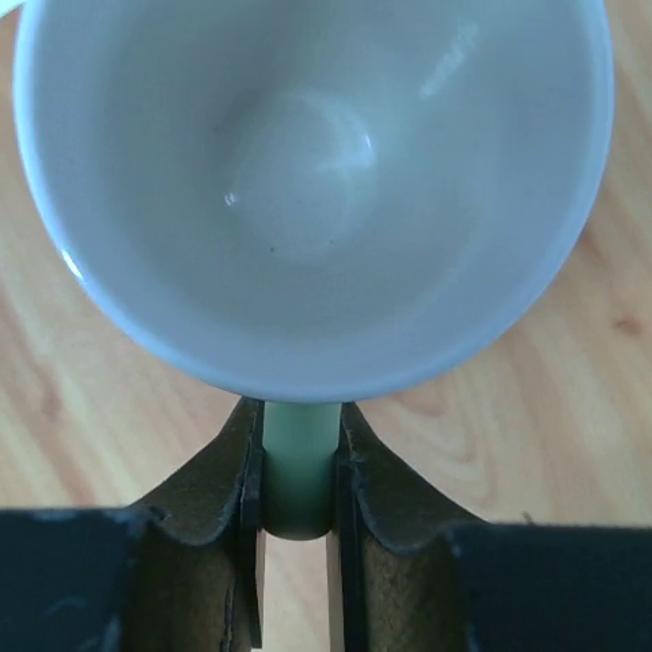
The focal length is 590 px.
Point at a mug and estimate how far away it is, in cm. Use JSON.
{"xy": [313, 163], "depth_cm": 14.4}
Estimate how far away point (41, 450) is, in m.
0.203
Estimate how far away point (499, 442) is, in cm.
19.1
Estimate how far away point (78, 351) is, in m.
0.196
